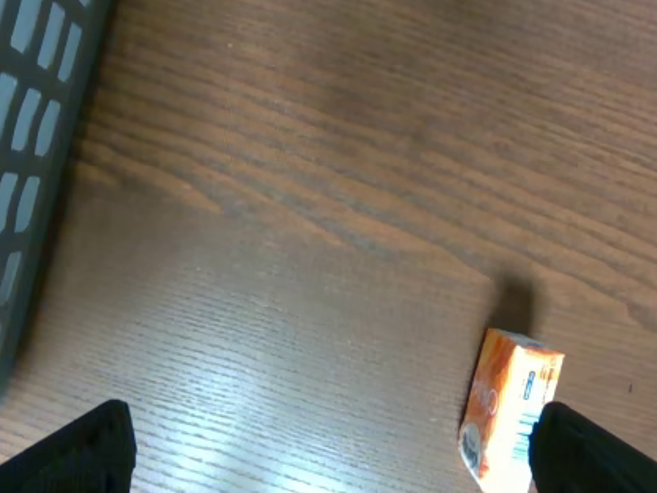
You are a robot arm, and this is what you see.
the small orange box @ [517, 375] side-to-side offset:
Right 90 mm
fingertip plane to the small orange box @ [517, 375]:
122 mm
